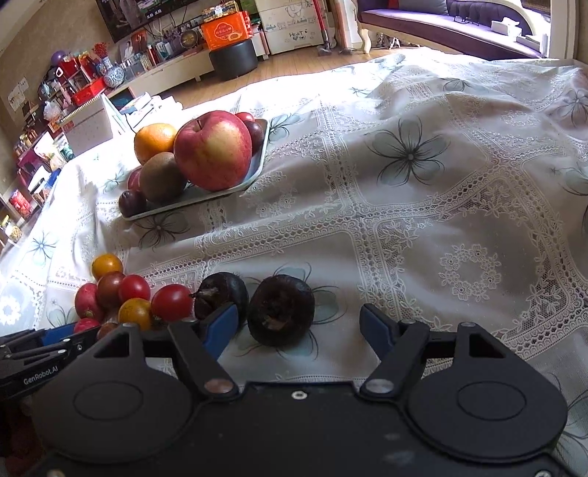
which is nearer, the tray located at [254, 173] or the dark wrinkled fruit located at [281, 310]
the dark wrinkled fruit

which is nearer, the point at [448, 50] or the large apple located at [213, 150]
the large apple located at [213, 150]

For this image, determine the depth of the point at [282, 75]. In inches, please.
roughly 68.4 in

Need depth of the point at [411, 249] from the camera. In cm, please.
roughly 17.9 cm

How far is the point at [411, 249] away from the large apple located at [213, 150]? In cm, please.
roughly 17.4 cm

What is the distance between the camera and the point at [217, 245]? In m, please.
roughly 0.231 m

